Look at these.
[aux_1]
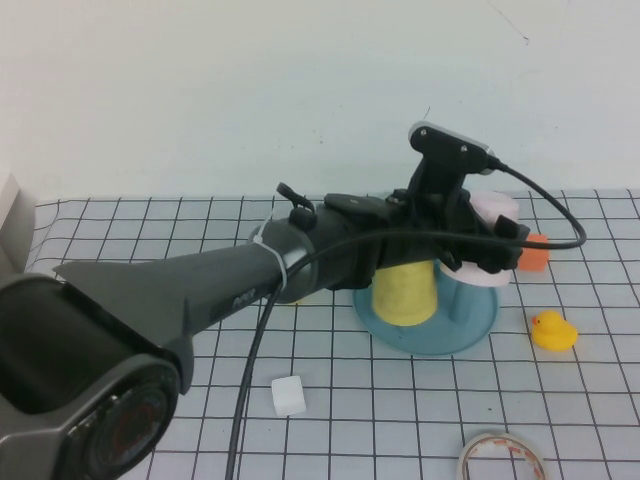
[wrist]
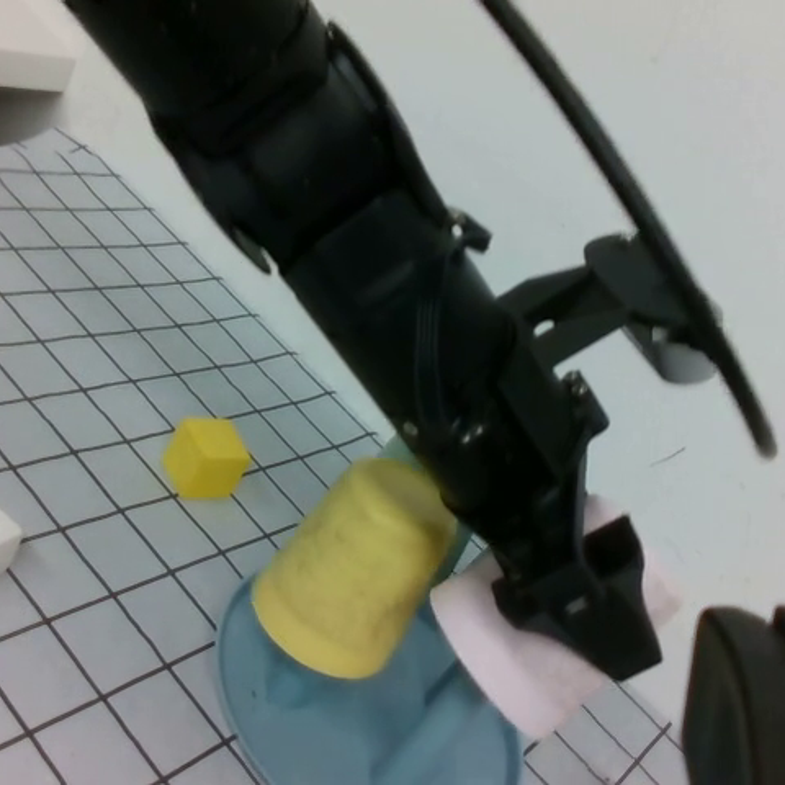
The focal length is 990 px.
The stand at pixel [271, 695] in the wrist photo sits 44.7 centimetres from the camera.
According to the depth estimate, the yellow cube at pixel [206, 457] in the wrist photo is 51.7 centimetres from the camera.
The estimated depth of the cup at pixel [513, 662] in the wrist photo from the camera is 35.8 centimetres.
